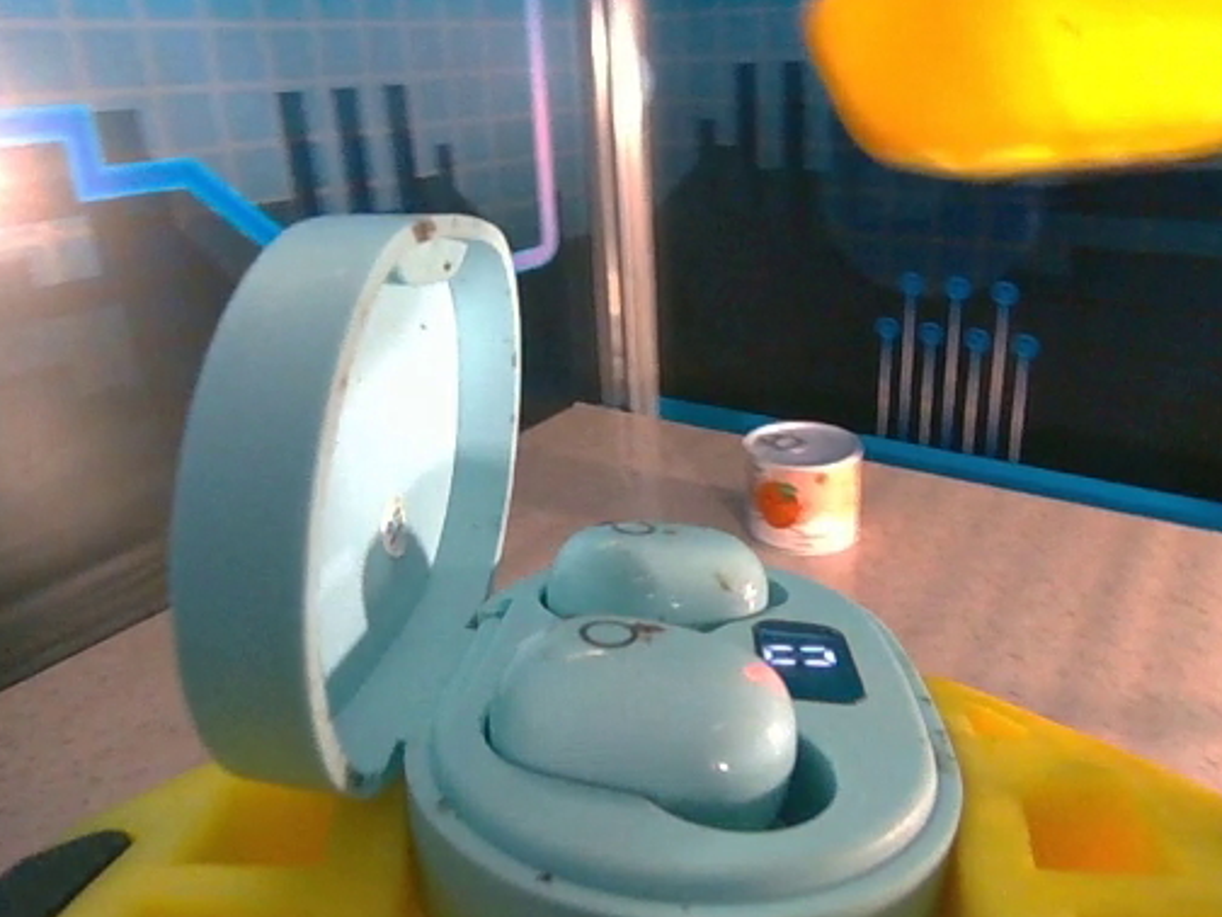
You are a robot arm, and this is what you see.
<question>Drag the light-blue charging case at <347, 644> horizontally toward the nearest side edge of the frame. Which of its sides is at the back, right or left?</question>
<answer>right</answer>
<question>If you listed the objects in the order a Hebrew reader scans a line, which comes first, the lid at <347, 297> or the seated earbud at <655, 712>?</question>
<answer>the seated earbud</answer>
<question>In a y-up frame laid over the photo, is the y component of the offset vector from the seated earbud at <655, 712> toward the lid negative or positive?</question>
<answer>positive</answer>
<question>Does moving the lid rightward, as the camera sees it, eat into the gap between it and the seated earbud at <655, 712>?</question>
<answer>yes</answer>
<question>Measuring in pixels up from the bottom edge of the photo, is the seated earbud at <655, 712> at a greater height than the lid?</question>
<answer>no</answer>
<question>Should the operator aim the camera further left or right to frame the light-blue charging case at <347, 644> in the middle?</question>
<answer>left</answer>
